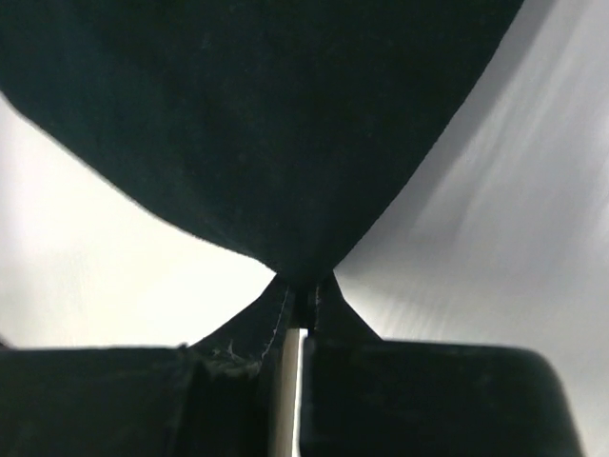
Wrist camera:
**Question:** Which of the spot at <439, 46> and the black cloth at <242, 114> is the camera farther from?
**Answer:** black cloth at <242, 114>

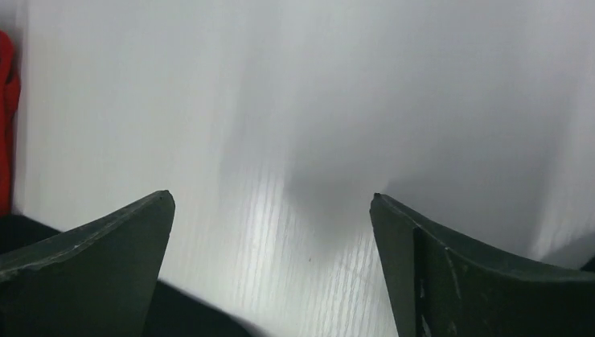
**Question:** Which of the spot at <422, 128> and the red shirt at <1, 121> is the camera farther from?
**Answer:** red shirt at <1, 121>

